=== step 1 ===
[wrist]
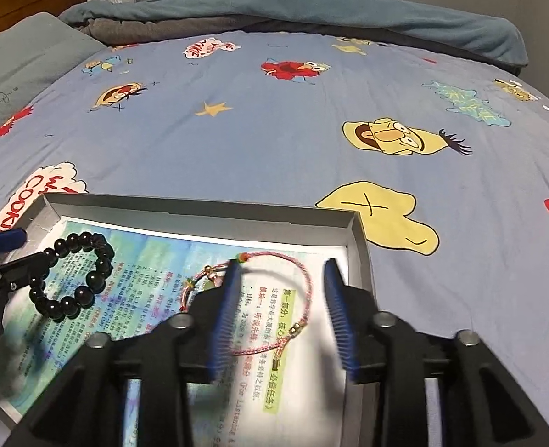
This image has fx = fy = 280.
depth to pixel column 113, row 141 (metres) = 0.32
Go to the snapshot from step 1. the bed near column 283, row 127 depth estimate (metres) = 0.32
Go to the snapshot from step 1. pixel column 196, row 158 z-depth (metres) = 0.29
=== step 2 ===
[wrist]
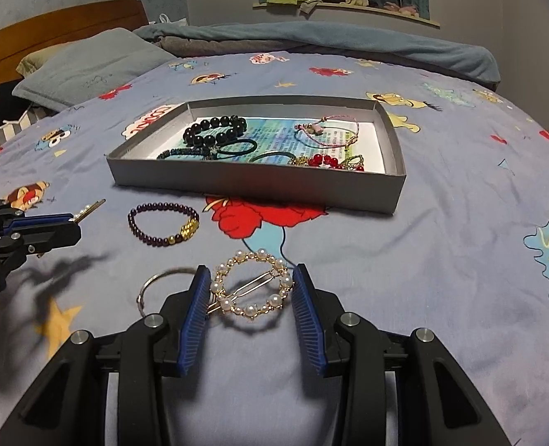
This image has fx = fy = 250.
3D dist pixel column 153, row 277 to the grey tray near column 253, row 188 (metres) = 0.10
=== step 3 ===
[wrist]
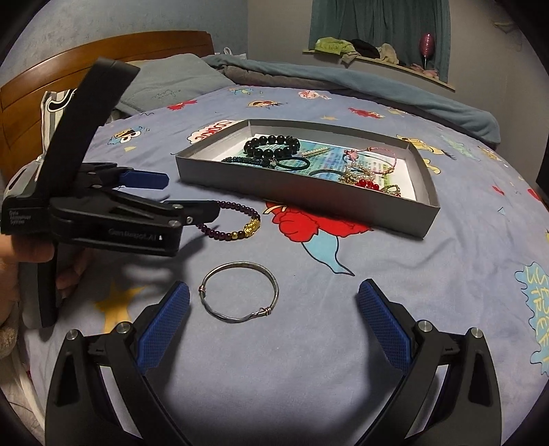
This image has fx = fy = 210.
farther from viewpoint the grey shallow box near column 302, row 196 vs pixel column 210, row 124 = pixel column 210, row 124
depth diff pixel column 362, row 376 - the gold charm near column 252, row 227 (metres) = -0.09
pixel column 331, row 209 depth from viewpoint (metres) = 0.19
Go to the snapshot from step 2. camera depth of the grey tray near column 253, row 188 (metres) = 0.20
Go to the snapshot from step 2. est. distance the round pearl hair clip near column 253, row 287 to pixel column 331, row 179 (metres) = 0.09
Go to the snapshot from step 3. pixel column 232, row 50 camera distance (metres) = 1.59
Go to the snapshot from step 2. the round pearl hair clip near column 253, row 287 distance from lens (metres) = 0.14
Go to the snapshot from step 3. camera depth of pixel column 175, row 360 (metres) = 0.09
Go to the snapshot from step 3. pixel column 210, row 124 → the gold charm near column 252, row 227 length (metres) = 0.38
